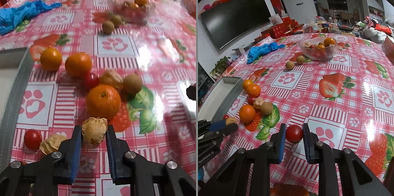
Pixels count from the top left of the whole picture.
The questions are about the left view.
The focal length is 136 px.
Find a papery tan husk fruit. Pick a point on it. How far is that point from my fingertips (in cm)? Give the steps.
Where the fingertips would meet: at (93, 129), depth ≈ 13.1 cm
Papery tan husk fruit: at (94, 130), depth ≈ 10.8 cm
Forward = object depth - fingertip depth = 10.8 - 13.1 = -2.3 cm
Right of the fingertips ≈ 0.1 cm
Down from the fingertips ≈ -0.5 cm
Distance = sqrt(forward^2 + right^2 + down^2) = sqrt((-2.3)^2 + 0.1^2 + (-0.5)^2) = 2.4 cm
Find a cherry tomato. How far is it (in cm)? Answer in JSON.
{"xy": [32, 139], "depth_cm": 12.9}
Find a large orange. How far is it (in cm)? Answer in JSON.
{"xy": [103, 102], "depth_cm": 13.6}
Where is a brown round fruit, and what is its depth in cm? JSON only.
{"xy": [132, 84], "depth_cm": 16.2}
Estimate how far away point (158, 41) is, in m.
0.246
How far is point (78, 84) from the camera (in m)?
0.186
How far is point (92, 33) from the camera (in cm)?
25.6
